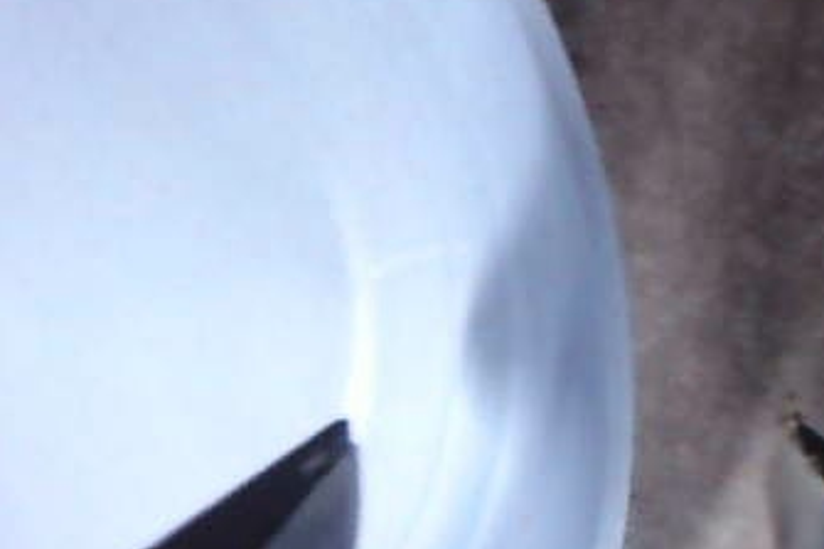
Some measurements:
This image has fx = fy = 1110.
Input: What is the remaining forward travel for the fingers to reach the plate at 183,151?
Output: Approx. 4.2 centimetres
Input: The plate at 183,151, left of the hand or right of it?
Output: Left
